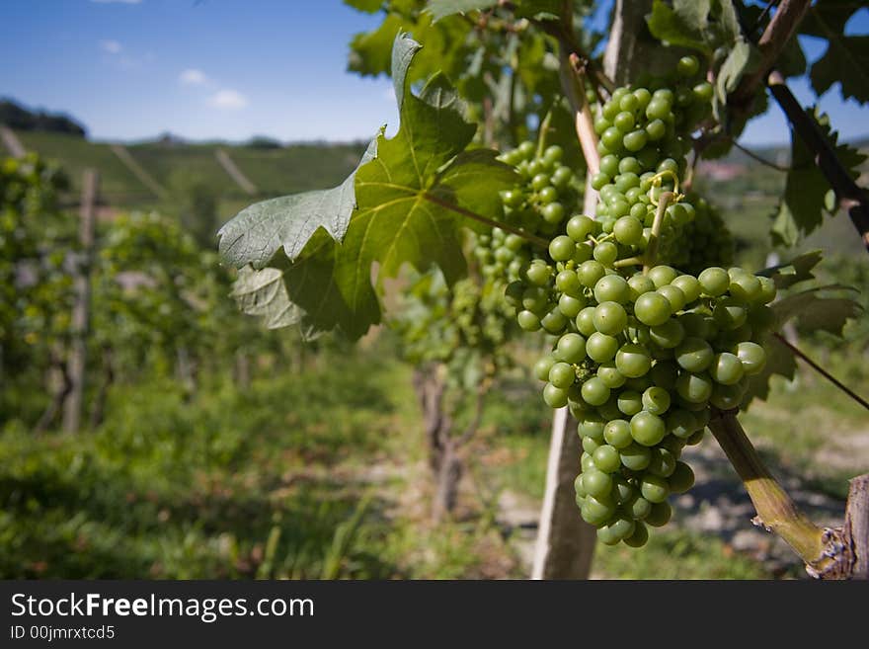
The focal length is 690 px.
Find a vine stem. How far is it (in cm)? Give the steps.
Position in the image: (776, 500)
Edges: (711, 419), (829, 571)
Size in pixels = √((829 - 711)² + (571 - 419)²) = 192 px
Actual size ≈ 8.5 cm
Distance from the camera = focal length · actual size / size in pixels = 690 · 8.5 / 192 = 30.5 cm
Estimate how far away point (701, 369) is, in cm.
31.3
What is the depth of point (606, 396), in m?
0.34
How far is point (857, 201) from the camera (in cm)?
42.4
